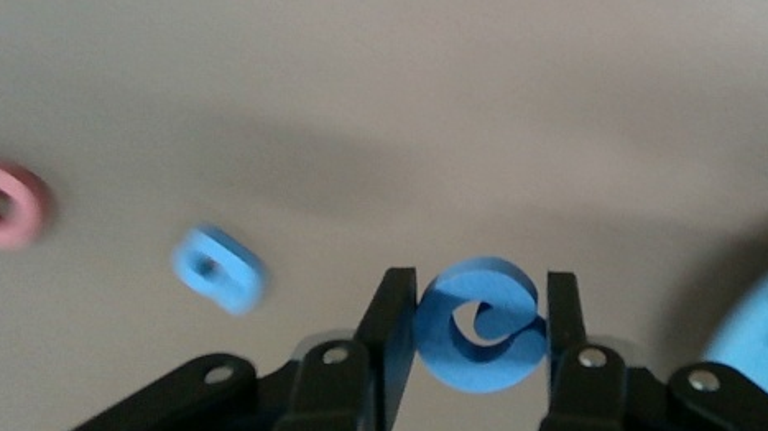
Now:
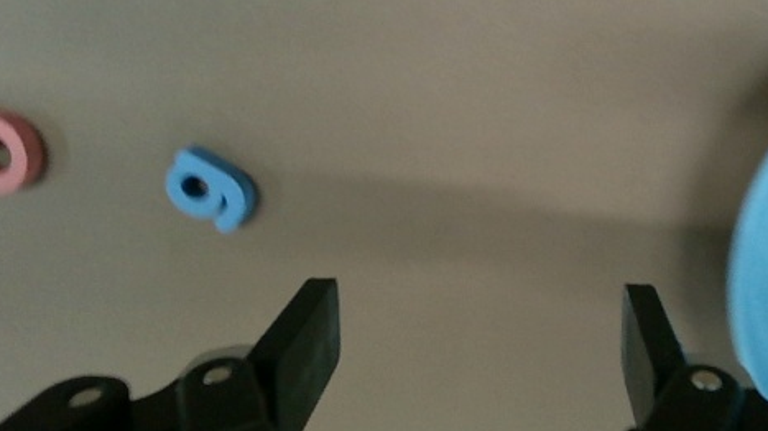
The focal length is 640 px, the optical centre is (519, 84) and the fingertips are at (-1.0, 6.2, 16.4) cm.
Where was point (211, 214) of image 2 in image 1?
[221, 293]
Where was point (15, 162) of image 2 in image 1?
[23, 218]
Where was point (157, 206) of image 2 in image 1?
[166, 278]
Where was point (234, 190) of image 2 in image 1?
[248, 275]
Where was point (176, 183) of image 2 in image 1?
[189, 260]
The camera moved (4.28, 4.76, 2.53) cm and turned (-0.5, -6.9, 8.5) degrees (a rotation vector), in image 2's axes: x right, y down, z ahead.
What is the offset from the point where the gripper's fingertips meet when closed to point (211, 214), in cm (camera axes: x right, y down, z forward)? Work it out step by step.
Same point in image 1: (221, 293)
Lens distortion: small
Without the rotation = (221, 293) rotated by (0.5, 6.9, -8.5) degrees = (342, 312)
Shift in x = 342 − 211 = 131 px
Pixels from centre = 342 − 519 = -177 px
Depth = (focal length × move right − pixels from centre × move ahead) ÷ shift = (640 × 4.28 − (-177) × 2.53) ÷ 131 = (2739.2 − (-447.81)) ÷ 131 = 3187.01 ÷ 131 = 24.3 cm
Right of the camera ≈ -11.9 cm
Down from the camera ≈ 5.0 cm
From the fingertips = (right, down, depth) − fingertips = (-11.9, 5.0, 24.3) − (-1.0, 6.2, 16.4) = (-10.9, -1.2, 7.9) cm
Between the fingers? no
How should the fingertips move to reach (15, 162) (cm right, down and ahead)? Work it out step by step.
Same point in image 1: (23, 218)
Lens distortion: small
Without the rotation = (23, 218) rotated by (0.5, 6.9, -8.5) degrees = (159, 263)
Shift in x = 159 − 15 = 144 px
Pixels from centre = 159 − 519 = -360 px
Depth = (focal length × move right − pixels from centre × move ahead) ÷ shift = (640 × 4.28 − (-360) × 2.53) ÷ 144 = (2739.2 − (-910.8)) ÷ 144 = 3650 ÷ 144 = 25.3 cm
Right of the camera ≈ -20.2 cm
Down from the camera ≈ 3.1 cm
From the fingertips = (right, down, depth) − fingertips = (-20.2, 3.1, 25.3) − (-1.0, 6.2, 16.4) = (-19.2, -3.1, 8.9) cm
Between the fingers? no
